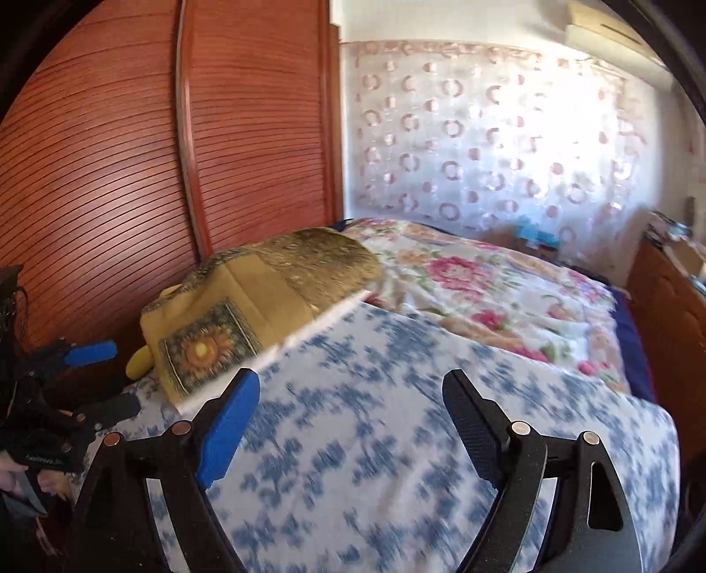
distant one of the spot at (234, 262), the spot at (305, 397): the spot at (234, 262)
closest to lens, the spot at (351, 91) or the spot at (467, 353): the spot at (467, 353)
depth to the spot at (186, 330): 26.1 centimeters
farther from lens, the spot at (292, 86) or the spot at (248, 268): the spot at (292, 86)
